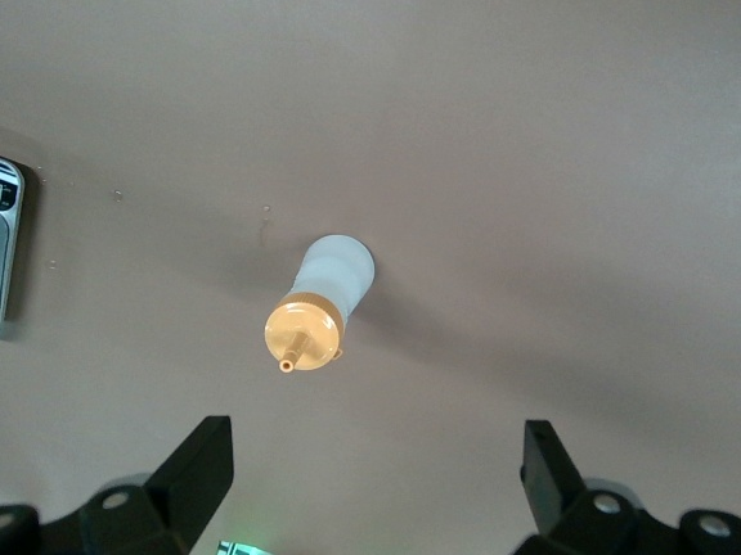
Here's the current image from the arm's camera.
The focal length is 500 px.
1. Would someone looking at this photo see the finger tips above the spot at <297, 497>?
Yes.
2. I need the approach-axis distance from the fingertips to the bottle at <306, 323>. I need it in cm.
Something like 18.0 centimeters.
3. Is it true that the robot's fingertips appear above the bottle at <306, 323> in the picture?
No.
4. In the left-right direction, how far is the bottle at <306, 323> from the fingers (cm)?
From here, 6.2 centimeters left.
